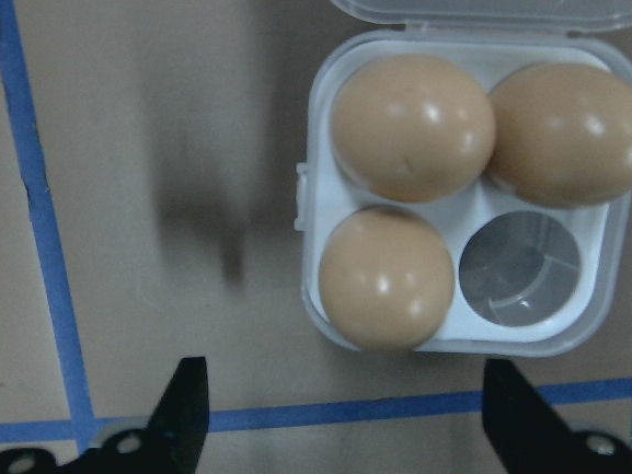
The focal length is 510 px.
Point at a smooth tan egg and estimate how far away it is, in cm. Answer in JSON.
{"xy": [386, 266], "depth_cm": 13.9}
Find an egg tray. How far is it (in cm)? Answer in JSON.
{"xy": [549, 315], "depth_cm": 17.1}
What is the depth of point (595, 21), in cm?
17.9
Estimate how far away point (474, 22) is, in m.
0.18
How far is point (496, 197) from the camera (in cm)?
15.6
